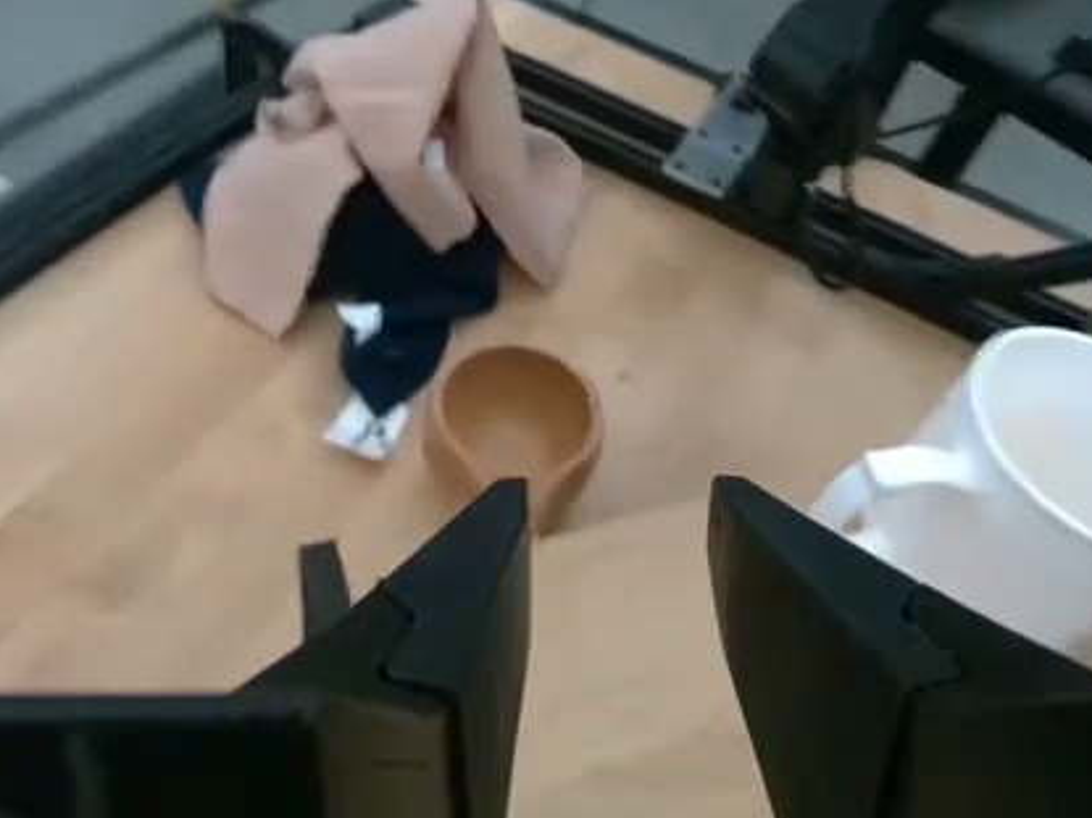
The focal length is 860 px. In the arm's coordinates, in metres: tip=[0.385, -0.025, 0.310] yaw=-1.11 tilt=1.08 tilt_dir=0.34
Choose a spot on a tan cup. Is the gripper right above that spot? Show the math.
Tan cup: at (517, 422)
Where the gripper would land: below the picture
Gap right in the picture ≈ 0.034 m
Gap up in the picture ≈ 0.240 m
Picture right, in the arm's axes = (cos(yaw), sin(yaw)) = (cos(-1.11), sin(-1.11)) = (0.445, -0.896)
Picture up, in the arm's axes = (-sin(yaw), cos(yaw)) = (0.896, 0.445)
Move = gap right × picture right + gap up × picture up = 0.034 × (0.445, -0.896) + 0.240 × (0.896, 0.445) = (0.230, 0.076) m
New position = tip + move = (0.385, -0.025) + (0.230, 0.076) = (0.615, 0.051) m
Length of the move = √(0.230² + 0.076²) = 0.242 m
Lined up (within 0.02 m)? 0.242 ≥ 0.02, so no
